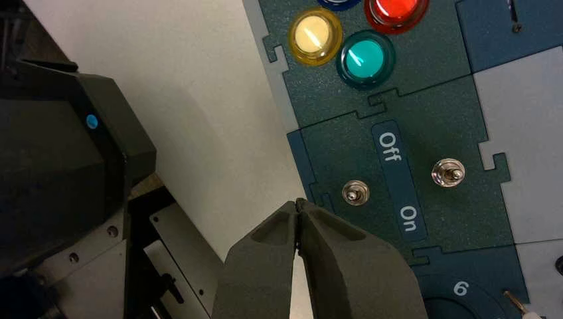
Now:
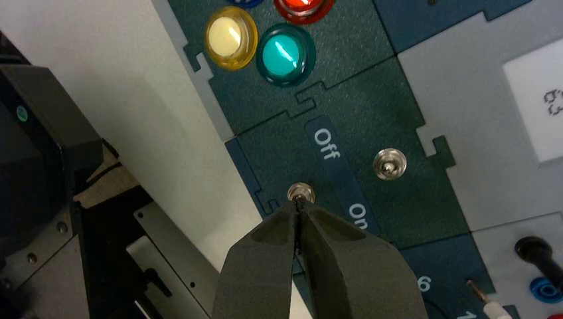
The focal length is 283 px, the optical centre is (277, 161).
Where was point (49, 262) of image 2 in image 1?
[91, 265]
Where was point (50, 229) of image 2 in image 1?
[98, 232]
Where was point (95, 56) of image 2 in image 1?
[141, 67]
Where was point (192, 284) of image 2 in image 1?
[201, 292]
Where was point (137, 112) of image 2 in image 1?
[176, 123]
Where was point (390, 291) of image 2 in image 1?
on the gripper
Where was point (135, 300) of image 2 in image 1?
[151, 306]
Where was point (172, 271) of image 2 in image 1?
[184, 278]
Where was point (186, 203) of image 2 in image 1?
[215, 214]
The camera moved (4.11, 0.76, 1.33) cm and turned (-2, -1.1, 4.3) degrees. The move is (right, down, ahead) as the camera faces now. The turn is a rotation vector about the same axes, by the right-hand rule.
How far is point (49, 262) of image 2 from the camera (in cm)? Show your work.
Match in image 1: (91, 265)
Lens distortion: small
Without the rotation = (91, 265) rotated by (2, 1.1, -4.3) degrees = (109, 266)
Shift in x = 109 − 49 = 60 px
Pixels from centre = 109 − 277 = -168 px
Depth = (focal length × move right − pixels from centre × move ahead) / shift = (283 × 4.11 − (-168) × 1.33) / 60 = (1163.13 − (-223.44)) / 60 = 1386.57 / 60 = 23.1 cm
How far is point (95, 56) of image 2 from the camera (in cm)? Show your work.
Match in image 1: (141, 67)
Lens distortion: small
Without the rotation = (141, 67) rotated by (2, 1.1, -4.3) degrees = (139, 67)
Shift in x = 139 − 95 = 44 px
Pixels from centre = 139 − 277 = -138 px
Depth = (focal length × move right − pixels from centre × move ahead) / shift = (283 × 4.11 − (-138) × 1.33) / 44 = (1163.13 − (-183.54)) / 44 = 1346.67 / 44 = 30.6 cm
